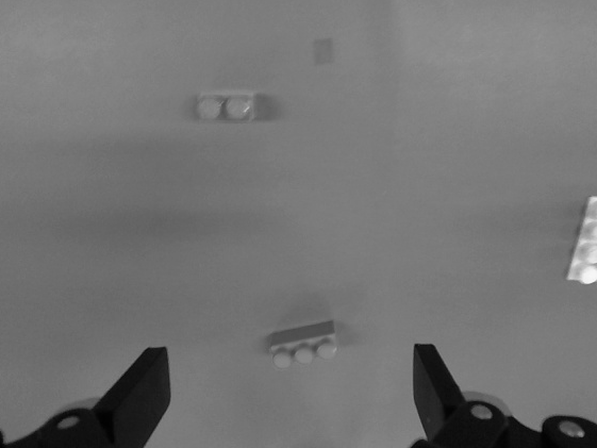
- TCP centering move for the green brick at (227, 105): 0.10 m left; 0.14 m up
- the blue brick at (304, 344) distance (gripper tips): 0.44 m
